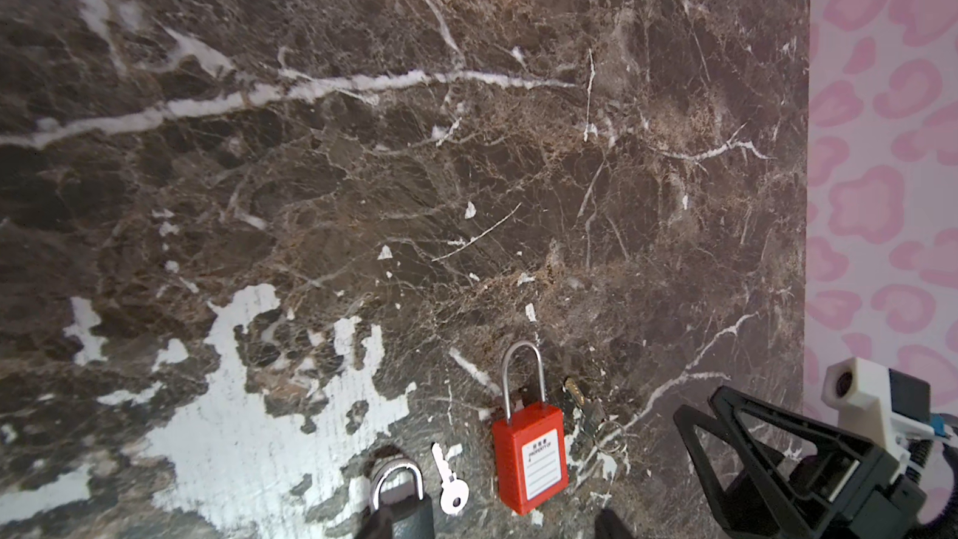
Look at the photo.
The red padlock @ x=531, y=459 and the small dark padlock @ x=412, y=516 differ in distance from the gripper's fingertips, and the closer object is the small dark padlock.
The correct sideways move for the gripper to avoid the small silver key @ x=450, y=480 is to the right.
